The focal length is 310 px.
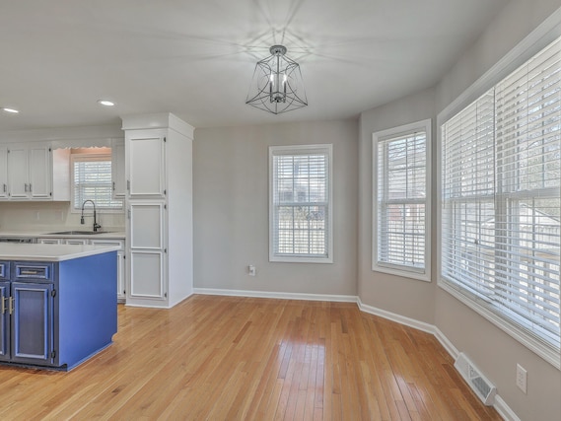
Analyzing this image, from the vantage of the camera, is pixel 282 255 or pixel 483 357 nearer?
pixel 483 357

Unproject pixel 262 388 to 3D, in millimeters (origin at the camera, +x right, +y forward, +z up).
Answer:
(-131, 2236, -1294)

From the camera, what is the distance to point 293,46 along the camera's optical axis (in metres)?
2.37

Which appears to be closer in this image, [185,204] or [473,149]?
[473,149]

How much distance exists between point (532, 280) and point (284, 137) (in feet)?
11.1

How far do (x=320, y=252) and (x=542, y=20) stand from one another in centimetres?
330

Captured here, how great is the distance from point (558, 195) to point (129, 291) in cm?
445

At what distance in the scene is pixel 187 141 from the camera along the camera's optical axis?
4519 millimetres

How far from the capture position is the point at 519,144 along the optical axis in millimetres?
1865

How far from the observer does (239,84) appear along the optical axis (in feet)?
10.0

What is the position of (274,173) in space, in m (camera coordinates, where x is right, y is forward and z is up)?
(-0.09, 4.50, 0.54)

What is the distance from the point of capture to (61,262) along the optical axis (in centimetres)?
237

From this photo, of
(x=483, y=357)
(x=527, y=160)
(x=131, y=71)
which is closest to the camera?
(x=527, y=160)

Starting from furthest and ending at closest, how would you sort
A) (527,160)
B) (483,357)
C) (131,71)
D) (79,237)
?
1. (79,237)
2. (131,71)
3. (483,357)
4. (527,160)

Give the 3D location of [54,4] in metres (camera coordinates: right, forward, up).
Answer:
(-1.36, 1.83, 1.23)

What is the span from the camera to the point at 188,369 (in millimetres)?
2502

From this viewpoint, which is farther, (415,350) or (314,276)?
(314,276)

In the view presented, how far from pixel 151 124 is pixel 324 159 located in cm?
237

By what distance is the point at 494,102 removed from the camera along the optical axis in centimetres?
213

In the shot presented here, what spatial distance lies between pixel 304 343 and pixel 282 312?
94 centimetres

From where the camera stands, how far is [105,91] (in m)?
3.20

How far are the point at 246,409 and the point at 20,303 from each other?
1.97 metres

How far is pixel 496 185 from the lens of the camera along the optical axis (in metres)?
2.11
